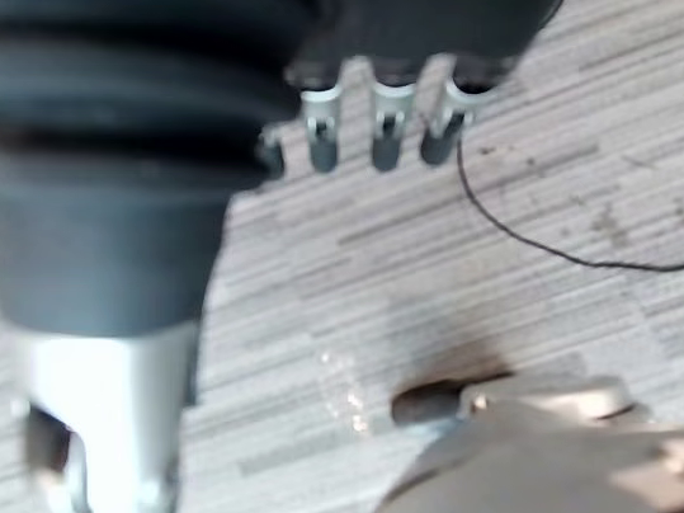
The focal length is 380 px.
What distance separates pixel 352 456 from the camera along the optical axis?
56.5 centimetres

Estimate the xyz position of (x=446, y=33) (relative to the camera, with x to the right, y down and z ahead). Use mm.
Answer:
(18, -38, 66)

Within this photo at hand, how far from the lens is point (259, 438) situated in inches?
23.29

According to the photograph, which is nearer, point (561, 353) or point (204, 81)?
point (204, 81)

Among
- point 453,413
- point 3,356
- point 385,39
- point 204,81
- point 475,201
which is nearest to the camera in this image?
point 204,81

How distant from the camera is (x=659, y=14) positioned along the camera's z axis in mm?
618

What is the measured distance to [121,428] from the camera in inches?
3.86

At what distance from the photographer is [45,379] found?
7.3 centimetres

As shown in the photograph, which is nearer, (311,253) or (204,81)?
(204,81)

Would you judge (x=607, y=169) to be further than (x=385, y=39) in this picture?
Yes

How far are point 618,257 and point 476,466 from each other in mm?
465

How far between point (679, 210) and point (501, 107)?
0.936ft

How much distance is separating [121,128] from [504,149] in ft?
2.111

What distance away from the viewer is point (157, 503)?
114mm

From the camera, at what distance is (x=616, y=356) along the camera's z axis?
1.732ft

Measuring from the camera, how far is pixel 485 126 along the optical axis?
61.8 centimetres

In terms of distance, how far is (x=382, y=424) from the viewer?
1.858 feet

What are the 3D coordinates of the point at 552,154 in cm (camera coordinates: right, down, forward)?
(31.7, -15.5, 59.3)

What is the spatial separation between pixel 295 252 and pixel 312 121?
532mm

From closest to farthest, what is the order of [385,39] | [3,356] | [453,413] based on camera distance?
[385,39] → [453,413] → [3,356]

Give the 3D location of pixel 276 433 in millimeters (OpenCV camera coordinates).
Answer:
(-103, 274, 589)

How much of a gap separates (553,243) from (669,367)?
0.211 meters

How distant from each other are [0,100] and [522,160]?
0.644 meters
